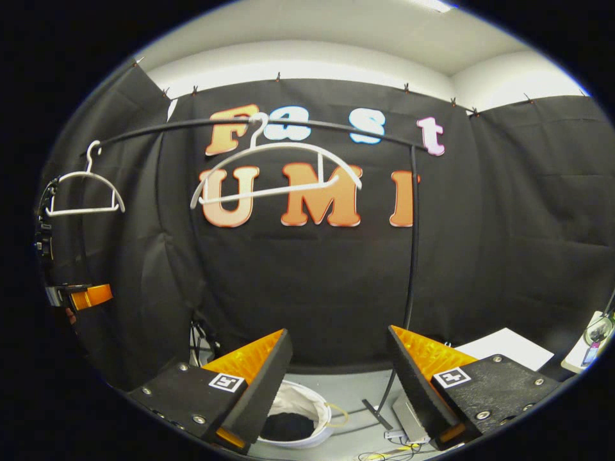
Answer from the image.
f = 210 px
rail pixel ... 306,123
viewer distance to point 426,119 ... 89.0 centimetres
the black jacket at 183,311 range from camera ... Not in frame
